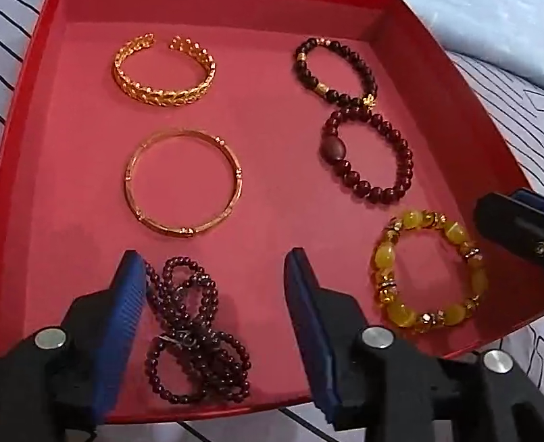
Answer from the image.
Input: I'd like the distance from the camera to the spot at pixel (369, 362).
A. 15.7 centimeters
B. 30.7 centimeters
C. 8.0 centimeters
D. 4.1 centimeters
Output: C. 8.0 centimeters
Input: If I'm looking through this camera, how far away is the spot at pixel (357, 23)?
A. 28.3 centimeters
B. 58.4 centimeters
Output: A. 28.3 centimeters
Input: how far away is the spot at pixel (192, 81) from the camera in this shot
A. 11.9 centimeters
B. 22.6 centimeters
C. 6.2 centimeters
Output: B. 22.6 centimeters
Input: More than 11 centimeters between the camera and the spot at pixel (474, 126)?
A. No
B. Yes
Output: B. Yes
Input: If I'm looking through this camera, how far away is the spot at pixel (26, 271)?
A. 14.6 centimeters
B. 1.6 centimeters
C. 6.9 centimeters
D. 3.3 centimeters
Output: A. 14.6 centimeters
Input: Find the depth of the spot at pixel (255, 205).
A. 19.7 centimeters
B. 31.5 centimeters
C. 7.8 centimeters
D. 12.4 centimeters
Output: A. 19.7 centimeters
Input: Does the spot at pixel (465, 298) lie beyond 39 centimeters of the camera?
A. No
B. Yes
Output: A. No
Input: Taking depth into account, what's the distance between the spot at pixel (369, 362) and the spot at pixel (192, 81)?
A. 9.7 centimeters
B. 19.3 centimeters
Output: B. 19.3 centimeters
